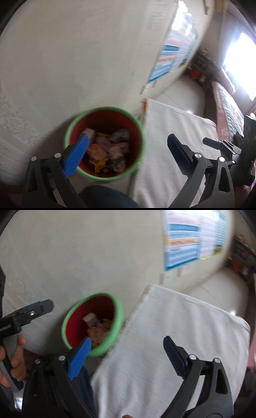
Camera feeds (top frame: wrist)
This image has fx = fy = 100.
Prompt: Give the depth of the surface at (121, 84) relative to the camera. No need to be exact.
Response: The surface at (121, 84) has a depth from the camera of 16 in.

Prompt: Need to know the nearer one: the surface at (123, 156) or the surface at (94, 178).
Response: The surface at (123, 156) and the surface at (94, 178) differ in depth, and the closer of them is the surface at (94, 178).

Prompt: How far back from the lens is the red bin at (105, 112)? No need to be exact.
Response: The depth of the red bin at (105, 112) is 13 in.

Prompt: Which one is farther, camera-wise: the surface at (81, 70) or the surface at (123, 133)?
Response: Looking at the surface at (81, 70) and the surface at (123, 133), the one further back is the surface at (123, 133).

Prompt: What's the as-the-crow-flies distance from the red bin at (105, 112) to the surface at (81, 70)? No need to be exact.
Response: In the real scene, the red bin at (105, 112) and the surface at (81, 70) are separated by 7 in, point to point.

